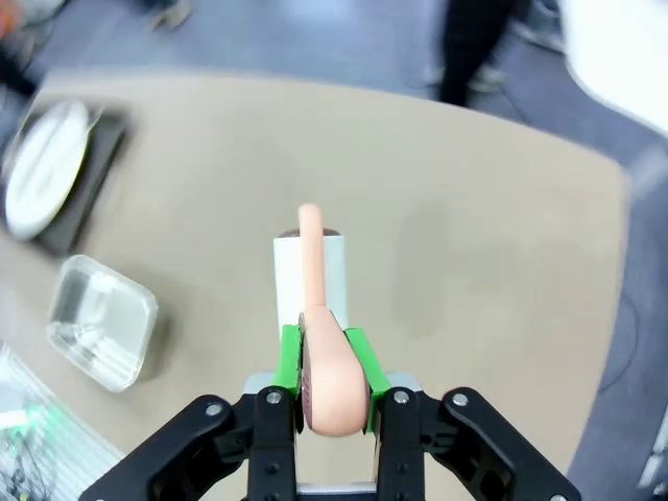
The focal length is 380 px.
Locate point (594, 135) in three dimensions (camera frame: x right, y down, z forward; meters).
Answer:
(1.036, -0.486, 1.214)

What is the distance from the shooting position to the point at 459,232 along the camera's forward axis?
410 mm

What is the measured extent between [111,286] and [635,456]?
5.436ft

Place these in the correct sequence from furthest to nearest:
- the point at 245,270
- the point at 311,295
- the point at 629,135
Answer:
the point at 629,135 > the point at 245,270 > the point at 311,295

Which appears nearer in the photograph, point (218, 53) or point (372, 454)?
point (372, 454)

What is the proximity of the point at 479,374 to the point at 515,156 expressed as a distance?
0.26 m

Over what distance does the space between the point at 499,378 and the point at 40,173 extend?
0.83 meters

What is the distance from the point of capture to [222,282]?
1.472 ft

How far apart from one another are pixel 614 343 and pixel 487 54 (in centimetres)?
105.8

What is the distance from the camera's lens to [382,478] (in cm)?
7.7

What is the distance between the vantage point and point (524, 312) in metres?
0.38

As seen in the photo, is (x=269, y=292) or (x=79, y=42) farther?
(x=79, y=42)

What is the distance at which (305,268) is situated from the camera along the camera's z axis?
0.605 ft

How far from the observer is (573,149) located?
0.40 meters

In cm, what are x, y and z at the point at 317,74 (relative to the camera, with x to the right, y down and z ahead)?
(-7.5, -75.8, 145.6)

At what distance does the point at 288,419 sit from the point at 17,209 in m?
0.77

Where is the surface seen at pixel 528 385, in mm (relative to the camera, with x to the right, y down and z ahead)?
(209, 140, 358)

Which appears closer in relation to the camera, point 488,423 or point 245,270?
point 488,423

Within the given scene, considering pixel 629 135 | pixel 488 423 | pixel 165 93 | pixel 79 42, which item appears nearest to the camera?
pixel 488 423

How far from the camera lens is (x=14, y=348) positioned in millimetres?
496

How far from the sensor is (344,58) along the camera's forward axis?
1.45 m

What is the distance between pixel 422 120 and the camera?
44.9cm

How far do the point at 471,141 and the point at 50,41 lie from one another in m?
3.60
